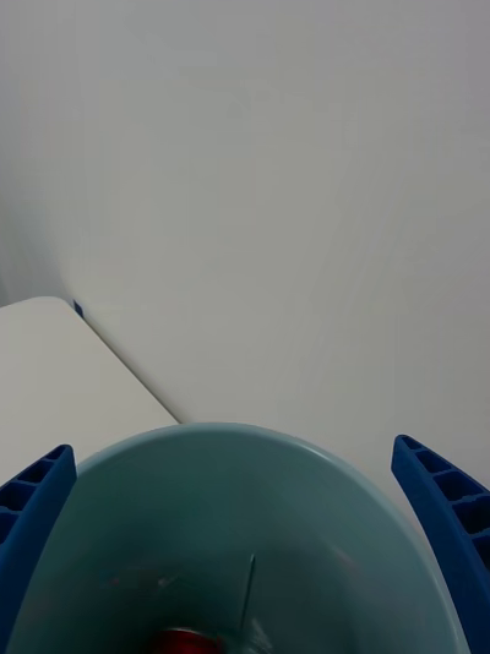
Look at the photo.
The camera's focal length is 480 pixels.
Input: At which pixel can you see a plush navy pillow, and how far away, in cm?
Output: The camera can't see the plush navy pillow from here.
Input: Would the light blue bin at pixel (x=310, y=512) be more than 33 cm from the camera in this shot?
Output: no
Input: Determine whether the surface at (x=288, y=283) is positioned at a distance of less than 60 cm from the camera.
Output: yes
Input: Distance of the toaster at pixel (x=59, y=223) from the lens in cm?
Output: There isn't a toaster in this view.
